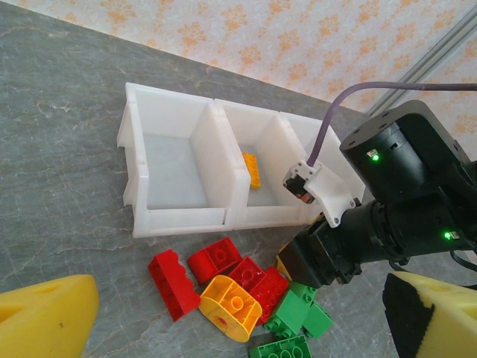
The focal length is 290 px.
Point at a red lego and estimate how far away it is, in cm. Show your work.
Pixel: (168, 272)
Opposite edges: (160, 253), (188, 312)
Size in the image = sqrt((188 - 160)^2 + (312 - 253)^2) = 65 px
True size: about 6.2 cm
Depth = focal length * true size / size in the image = 290 * 6.2 / 65 = 27.7 cm
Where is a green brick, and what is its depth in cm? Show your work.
Pixel: (317, 324)
Opposite edges: (304, 331), (324, 311)
Size in the image = sqrt((324 - 304)^2 + (331 - 311)^2) = 28 px
True size: about 3.3 cm
Depth = focal length * true size / size in the image = 290 * 3.3 / 28 = 34.2 cm
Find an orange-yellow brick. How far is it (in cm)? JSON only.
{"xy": [250, 158], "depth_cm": 48.4}
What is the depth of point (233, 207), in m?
0.351
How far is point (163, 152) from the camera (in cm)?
41.7
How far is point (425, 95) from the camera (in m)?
0.810
